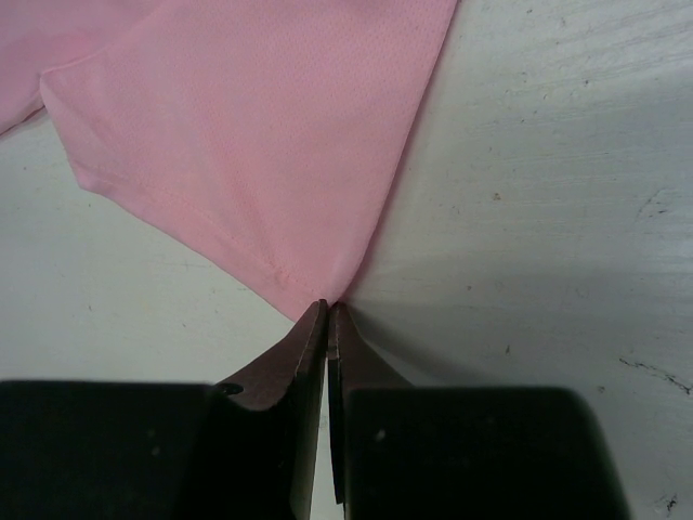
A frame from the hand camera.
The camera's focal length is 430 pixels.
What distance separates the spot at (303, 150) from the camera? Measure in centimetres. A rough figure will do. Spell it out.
fourteen centimetres
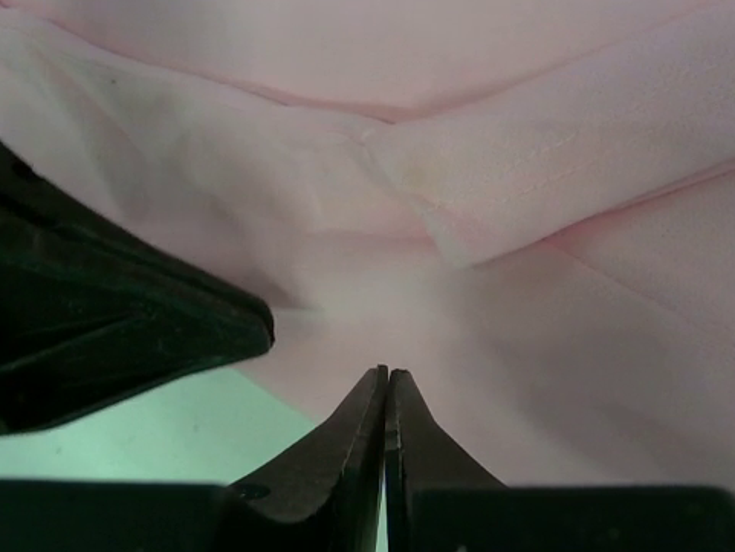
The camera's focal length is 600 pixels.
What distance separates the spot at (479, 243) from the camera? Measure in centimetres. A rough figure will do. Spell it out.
sixteen centimetres
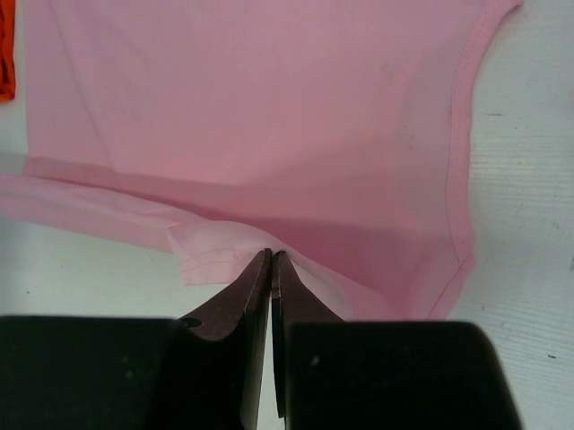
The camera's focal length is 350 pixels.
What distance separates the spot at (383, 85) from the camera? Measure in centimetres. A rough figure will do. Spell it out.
twenty-eight centimetres
